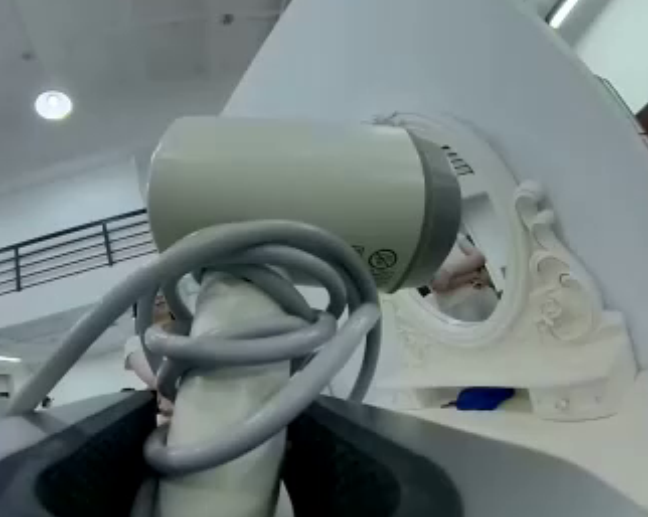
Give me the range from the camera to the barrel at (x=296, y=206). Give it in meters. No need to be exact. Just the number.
0.10
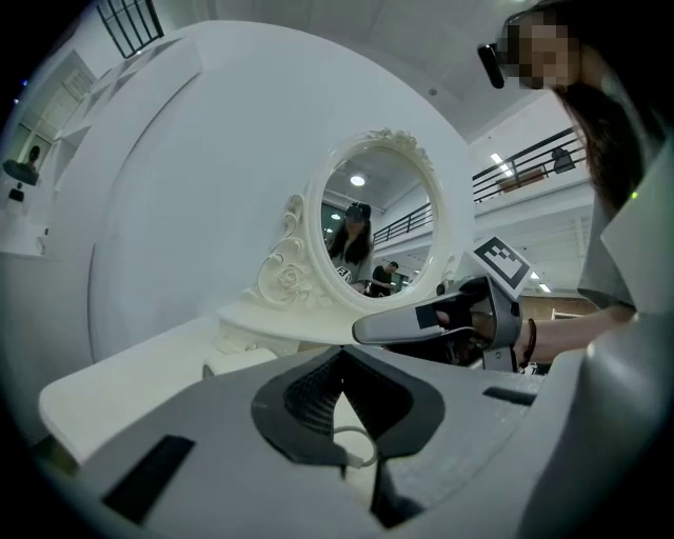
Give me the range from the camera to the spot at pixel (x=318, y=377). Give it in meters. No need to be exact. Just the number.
0.07
